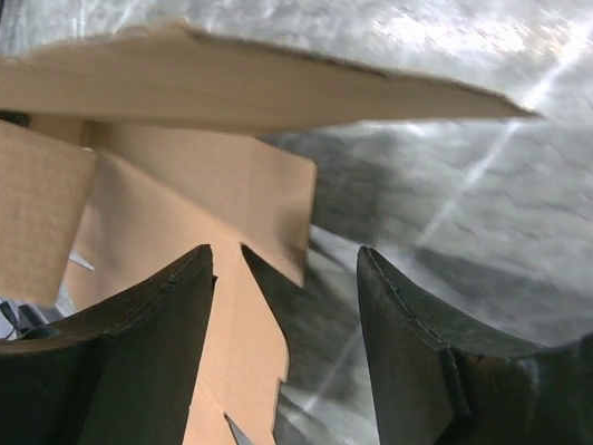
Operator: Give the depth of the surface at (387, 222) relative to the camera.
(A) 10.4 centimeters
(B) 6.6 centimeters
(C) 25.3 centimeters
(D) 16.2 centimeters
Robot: (D) 16.2 centimeters
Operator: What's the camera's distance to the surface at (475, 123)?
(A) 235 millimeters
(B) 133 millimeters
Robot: (B) 133 millimeters
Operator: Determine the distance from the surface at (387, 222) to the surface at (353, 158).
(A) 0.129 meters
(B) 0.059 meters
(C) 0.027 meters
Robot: (C) 0.027 meters
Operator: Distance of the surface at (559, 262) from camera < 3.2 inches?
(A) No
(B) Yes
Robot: (A) No
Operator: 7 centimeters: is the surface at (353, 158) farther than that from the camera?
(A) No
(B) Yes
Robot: (B) Yes
